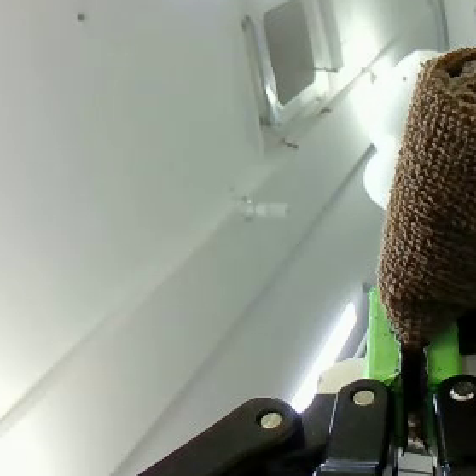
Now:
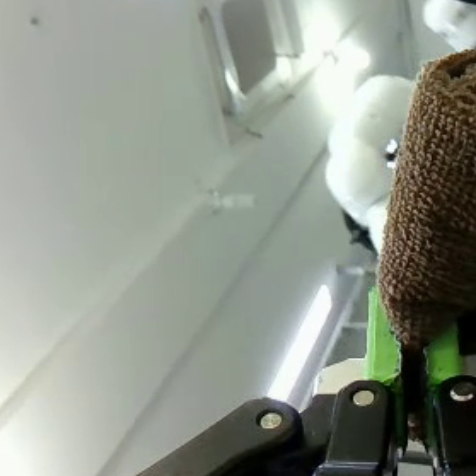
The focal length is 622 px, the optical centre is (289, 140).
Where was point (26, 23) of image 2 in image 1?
[71, 18]
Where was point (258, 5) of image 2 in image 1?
[299, 18]
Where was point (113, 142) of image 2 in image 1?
[150, 143]
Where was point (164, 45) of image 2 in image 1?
[205, 50]
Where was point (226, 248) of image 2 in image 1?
[255, 256]
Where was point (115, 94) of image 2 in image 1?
[154, 96]
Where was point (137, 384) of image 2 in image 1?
[159, 385]
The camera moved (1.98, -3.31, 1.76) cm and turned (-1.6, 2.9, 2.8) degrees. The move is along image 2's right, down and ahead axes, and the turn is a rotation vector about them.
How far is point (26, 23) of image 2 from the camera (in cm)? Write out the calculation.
Match in image 1: (71, 18)
Lens distortion: too large to triangulate
Depth ≈ 195.4 cm
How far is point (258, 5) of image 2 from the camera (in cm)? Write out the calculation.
Match in image 1: (299, 18)
Lens distortion: small
Without the rotation = (299, 18) rotated by (1.6, -2.9, -2.8) degrees = (261, 0)
Parallax in y = 0 - 5 = -5 px, too small to triangulate
Depth ≈ 344.3 cm
